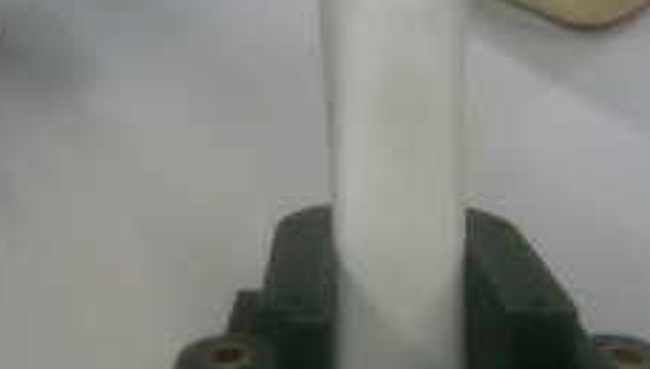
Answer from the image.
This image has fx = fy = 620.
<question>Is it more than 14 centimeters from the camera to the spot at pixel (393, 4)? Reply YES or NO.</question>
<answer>NO</answer>
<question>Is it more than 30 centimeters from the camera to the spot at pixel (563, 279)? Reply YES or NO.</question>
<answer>NO</answer>
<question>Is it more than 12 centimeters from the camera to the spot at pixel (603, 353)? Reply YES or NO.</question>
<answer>NO</answer>
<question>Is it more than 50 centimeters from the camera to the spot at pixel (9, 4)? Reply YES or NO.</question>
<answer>NO</answer>
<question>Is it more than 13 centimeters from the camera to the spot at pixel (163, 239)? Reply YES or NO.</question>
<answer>YES</answer>
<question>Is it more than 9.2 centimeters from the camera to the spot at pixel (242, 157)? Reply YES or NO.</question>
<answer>YES</answer>
